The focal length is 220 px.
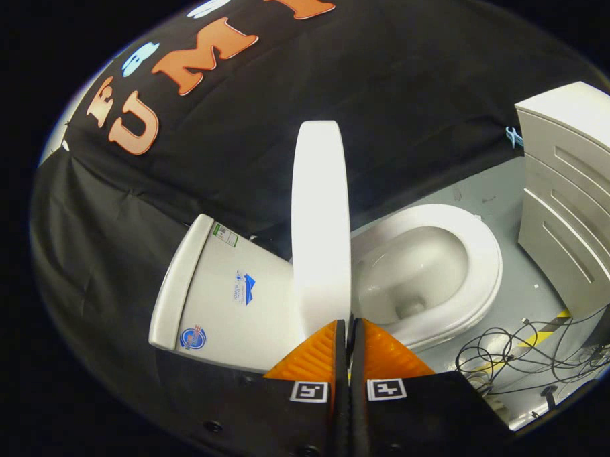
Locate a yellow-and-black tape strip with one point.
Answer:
(546,327)

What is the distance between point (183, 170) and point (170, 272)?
0.800 meters

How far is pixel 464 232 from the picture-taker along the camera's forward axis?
355 mm

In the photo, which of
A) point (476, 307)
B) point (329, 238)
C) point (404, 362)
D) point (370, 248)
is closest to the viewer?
point (404, 362)

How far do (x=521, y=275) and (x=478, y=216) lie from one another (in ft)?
1.197

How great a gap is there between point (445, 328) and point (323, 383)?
321 mm

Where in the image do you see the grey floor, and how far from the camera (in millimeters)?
(496, 187), 729 millimeters

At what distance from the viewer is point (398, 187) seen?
104.1 cm

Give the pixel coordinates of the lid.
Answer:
(319, 226)

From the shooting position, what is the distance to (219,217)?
4.067ft

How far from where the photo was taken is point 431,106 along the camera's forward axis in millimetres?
677

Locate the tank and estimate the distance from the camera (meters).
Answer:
(218, 290), 0.418 meters

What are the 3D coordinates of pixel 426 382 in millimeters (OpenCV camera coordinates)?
(43, 69, 54)

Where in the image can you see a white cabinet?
[584, 200]

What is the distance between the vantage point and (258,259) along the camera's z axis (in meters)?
0.560

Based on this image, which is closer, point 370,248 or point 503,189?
point 370,248

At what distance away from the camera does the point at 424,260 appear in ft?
1.524

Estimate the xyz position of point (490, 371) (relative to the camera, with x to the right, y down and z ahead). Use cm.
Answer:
(53.4, 51.5, 33.5)

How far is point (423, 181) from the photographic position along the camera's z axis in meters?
0.992

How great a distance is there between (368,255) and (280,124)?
0.683m

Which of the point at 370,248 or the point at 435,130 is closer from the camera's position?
the point at 370,248

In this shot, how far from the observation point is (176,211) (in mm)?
1064

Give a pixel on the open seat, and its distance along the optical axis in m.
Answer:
(473, 267), 0.301 m
